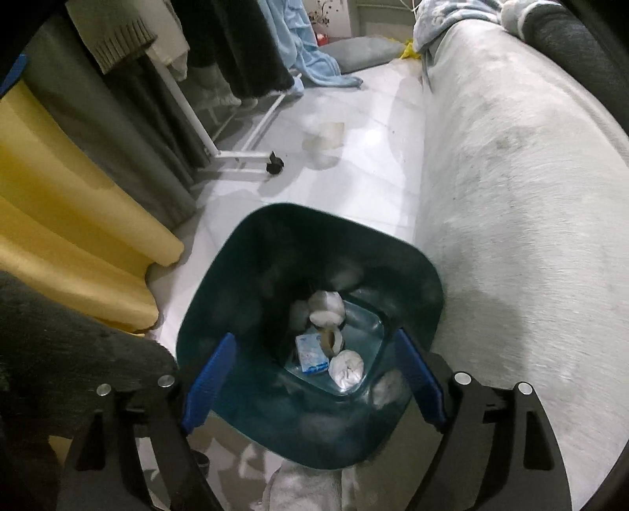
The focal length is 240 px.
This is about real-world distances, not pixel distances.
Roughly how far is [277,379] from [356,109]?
2.817 feet

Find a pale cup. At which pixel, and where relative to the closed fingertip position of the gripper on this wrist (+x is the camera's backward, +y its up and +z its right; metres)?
(328, 136), offset (-0.554, 0.442, 0.046)

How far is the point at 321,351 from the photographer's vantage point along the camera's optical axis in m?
0.436

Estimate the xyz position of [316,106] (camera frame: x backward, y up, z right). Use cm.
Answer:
(-76.1, 59.1, 0.9)

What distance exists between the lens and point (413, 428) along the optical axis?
13.0cm

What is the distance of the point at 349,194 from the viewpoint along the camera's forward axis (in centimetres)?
59.0

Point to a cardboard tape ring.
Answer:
[331,339]

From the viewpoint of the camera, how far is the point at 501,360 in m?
0.080

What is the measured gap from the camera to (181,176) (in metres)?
0.627

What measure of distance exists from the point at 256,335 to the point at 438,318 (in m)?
0.280

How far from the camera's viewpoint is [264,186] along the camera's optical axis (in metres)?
0.644

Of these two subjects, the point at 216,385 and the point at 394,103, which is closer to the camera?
the point at 216,385

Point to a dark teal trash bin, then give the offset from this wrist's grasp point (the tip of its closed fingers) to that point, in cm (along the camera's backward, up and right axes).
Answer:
(244, 275), offset (-15.8, 2.3, -8.6)

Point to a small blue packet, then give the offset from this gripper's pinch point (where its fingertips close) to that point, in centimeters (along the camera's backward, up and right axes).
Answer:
(311,354), offset (-30.8, -13.3, -0.6)

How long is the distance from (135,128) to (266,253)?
451mm

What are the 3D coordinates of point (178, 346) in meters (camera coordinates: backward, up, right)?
(-0.208, -0.083, -0.138)

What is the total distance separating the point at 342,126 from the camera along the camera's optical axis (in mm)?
693

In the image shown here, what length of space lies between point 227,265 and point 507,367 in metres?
0.258

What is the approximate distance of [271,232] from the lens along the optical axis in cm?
28.4

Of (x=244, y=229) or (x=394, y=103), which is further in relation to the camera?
(x=394, y=103)

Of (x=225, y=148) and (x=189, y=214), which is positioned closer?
(x=189, y=214)
